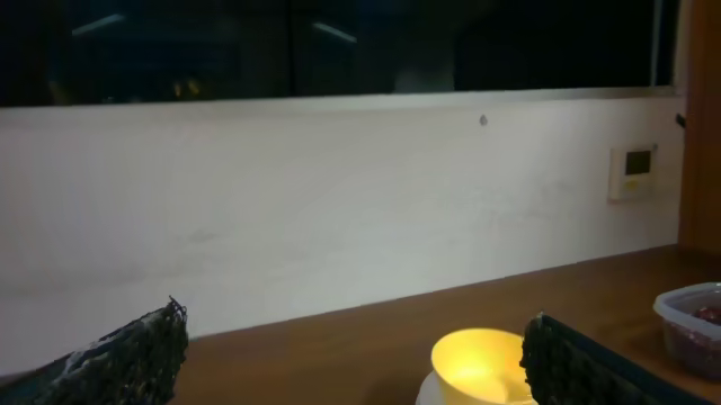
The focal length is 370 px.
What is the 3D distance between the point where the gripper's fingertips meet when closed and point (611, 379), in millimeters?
55

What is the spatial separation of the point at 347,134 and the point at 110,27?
1.280 feet

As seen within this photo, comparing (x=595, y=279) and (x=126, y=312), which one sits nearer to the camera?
(x=126, y=312)

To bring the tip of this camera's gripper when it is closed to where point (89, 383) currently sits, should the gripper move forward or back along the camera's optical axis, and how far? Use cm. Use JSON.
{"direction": "back", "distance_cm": 3.3}

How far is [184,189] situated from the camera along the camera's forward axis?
0.57 metres

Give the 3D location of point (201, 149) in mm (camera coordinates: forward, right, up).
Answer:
(568, -250, 84)

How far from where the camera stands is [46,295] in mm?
537

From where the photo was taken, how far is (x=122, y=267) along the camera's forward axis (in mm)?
561

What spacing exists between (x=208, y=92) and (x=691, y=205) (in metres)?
1.12

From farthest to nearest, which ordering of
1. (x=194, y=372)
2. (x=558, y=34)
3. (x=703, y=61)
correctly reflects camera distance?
(x=703, y=61) → (x=558, y=34) → (x=194, y=372)

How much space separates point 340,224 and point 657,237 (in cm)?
82.2

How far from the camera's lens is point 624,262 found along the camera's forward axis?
2.624 ft

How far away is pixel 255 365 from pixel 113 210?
1.028ft

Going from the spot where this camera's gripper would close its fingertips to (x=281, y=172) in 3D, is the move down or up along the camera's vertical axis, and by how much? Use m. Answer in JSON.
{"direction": "up", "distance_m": 0.084}

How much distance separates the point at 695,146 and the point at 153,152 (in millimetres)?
1169

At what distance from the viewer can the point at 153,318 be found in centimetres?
8.3

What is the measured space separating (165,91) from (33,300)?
0.37 metres

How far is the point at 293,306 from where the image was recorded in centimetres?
65.3

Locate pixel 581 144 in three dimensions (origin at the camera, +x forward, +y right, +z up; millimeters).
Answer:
(790, 480, 127)

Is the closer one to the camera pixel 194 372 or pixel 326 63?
pixel 194 372

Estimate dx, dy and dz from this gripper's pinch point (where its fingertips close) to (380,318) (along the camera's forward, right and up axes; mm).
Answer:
(532, 34, -166)

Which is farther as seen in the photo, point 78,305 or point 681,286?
point 681,286

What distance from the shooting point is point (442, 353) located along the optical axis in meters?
0.39

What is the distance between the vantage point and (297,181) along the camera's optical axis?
0.62 metres

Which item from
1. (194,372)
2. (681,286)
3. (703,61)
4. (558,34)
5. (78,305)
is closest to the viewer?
(194,372)

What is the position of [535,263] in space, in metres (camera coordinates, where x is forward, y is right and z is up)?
(0.804, 0.385, -0.134)

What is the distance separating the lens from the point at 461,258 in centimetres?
74.3
